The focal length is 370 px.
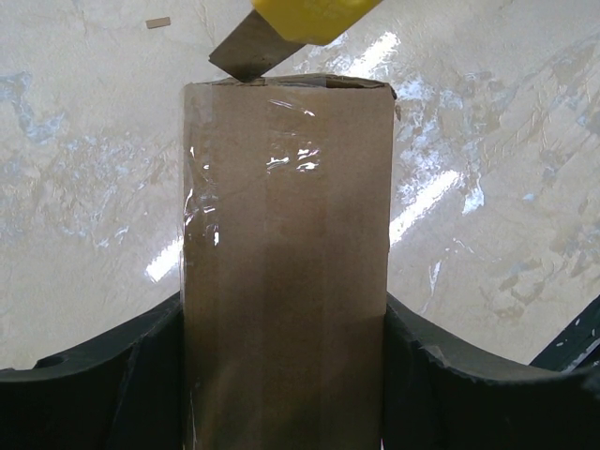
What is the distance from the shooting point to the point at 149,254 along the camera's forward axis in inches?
11.31

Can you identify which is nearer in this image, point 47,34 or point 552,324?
point 47,34

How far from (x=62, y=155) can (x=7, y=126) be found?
44mm

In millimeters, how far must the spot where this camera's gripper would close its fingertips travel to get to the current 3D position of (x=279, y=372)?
46

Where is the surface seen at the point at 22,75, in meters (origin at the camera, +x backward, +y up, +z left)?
(-0.270, 0.114, 0.212)

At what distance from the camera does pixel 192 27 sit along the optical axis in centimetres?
27.5

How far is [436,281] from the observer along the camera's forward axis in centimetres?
30.4

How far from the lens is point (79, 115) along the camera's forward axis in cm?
27.5

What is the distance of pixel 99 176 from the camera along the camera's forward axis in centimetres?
28.0

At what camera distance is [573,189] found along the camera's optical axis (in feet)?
0.999

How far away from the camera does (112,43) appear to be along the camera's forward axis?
0.892 ft

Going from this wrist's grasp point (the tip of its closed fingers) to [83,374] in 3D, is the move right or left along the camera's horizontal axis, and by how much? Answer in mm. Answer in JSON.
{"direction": "left", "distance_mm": 29}

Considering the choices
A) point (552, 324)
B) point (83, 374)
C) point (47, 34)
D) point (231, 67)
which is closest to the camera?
point (83, 374)

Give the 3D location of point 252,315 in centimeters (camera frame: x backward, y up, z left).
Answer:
(-10.4, -2.5, 1.5)

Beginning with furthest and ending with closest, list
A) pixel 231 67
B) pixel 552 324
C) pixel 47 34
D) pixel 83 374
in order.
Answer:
1. pixel 552 324
2. pixel 47 34
3. pixel 231 67
4. pixel 83 374

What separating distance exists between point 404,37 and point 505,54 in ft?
0.277

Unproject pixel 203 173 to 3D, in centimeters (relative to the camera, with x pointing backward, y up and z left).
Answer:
(-10.3, 1.5, 2.9)

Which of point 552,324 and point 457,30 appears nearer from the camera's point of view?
point 457,30

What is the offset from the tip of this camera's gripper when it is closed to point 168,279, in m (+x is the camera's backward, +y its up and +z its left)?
(-0.142, -0.017, 0.102)

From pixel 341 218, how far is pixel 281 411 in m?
0.059

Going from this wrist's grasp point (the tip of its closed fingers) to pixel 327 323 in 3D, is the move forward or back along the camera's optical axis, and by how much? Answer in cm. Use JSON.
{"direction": "back", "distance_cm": 4.2}

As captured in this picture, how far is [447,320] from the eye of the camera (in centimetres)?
30.8

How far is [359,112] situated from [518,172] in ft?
0.836

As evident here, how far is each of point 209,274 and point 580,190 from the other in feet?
1.087

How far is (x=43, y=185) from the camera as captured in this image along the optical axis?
0.278 m

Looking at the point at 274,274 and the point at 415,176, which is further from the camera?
the point at 415,176

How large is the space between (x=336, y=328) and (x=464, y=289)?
23.7cm
